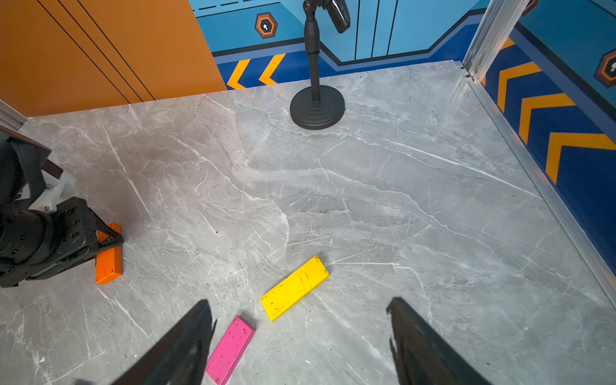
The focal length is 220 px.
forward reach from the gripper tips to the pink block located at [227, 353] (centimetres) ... 8.3
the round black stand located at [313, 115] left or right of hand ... right
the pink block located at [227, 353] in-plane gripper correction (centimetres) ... 8.8 left, 18.9 down
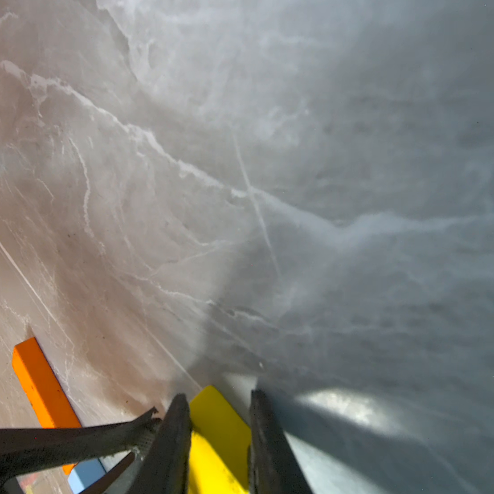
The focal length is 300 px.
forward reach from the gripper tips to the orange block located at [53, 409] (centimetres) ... 7.2
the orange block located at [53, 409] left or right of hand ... left
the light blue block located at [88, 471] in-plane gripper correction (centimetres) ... 8.6 left, 12.3 down
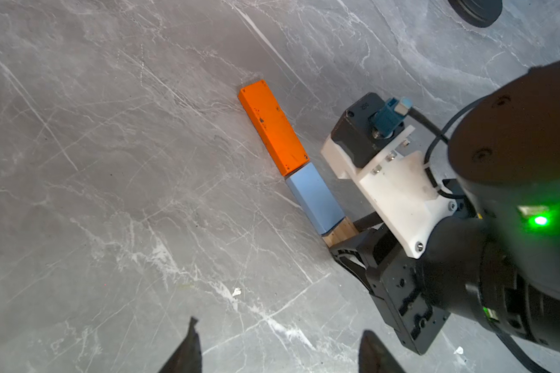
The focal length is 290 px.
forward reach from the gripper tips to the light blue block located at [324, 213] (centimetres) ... 17.1
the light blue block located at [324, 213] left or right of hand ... right
